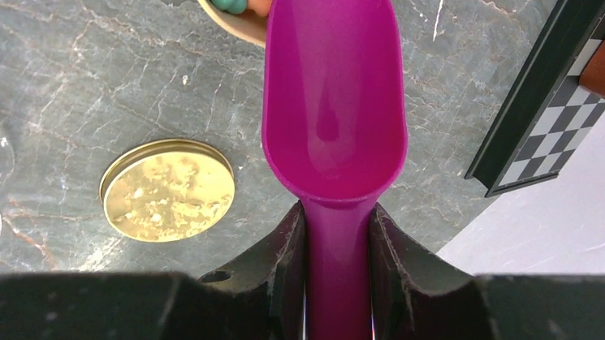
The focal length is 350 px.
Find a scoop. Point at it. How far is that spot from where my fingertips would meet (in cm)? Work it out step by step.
Where the fingertips would meet: pixel (338, 208), depth ≈ 15.0 cm
Scoop: pixel (333, 94), depth ≈ 15.4 cm
Forward = object depth - fingertip depth = 15.4 - 15.0 = 0.4 cm
Right of the fingertips ≈ -0.2 cm
Down from the fingertips ≈ -4.9 cm
Straight-line distance = √(forward² + right² + down²) = √(0.4² + (-0.2)² + (-4.9)²) = 4.9 cm
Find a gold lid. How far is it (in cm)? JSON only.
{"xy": [168, 180], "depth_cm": 22.8}
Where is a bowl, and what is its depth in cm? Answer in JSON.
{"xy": [244, 25], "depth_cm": 16.7}
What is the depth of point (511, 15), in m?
0.30
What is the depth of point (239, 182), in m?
0.27
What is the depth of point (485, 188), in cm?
49.6
